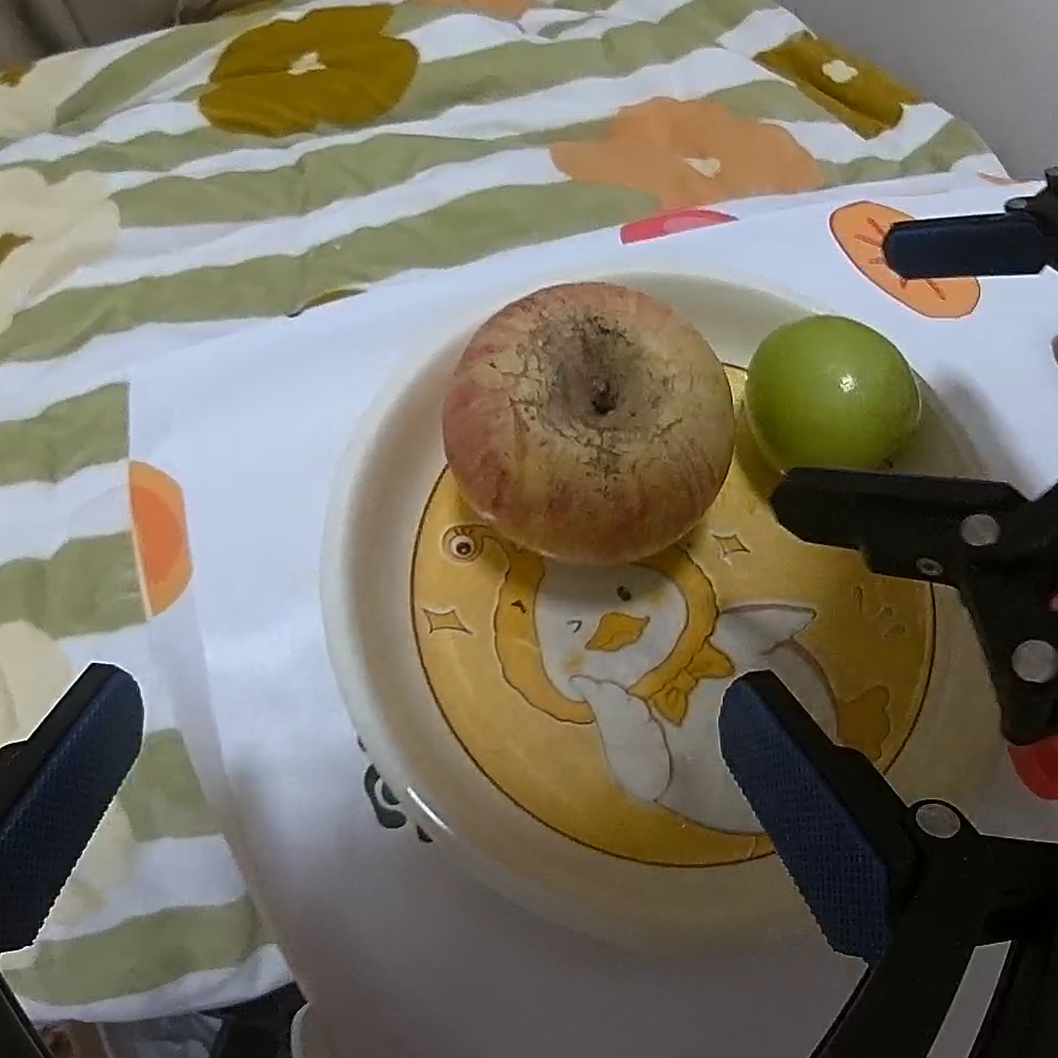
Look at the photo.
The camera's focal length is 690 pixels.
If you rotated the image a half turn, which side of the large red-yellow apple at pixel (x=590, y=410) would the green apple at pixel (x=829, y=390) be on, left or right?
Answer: Left.
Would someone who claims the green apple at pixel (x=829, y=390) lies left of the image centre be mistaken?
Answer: Yes.
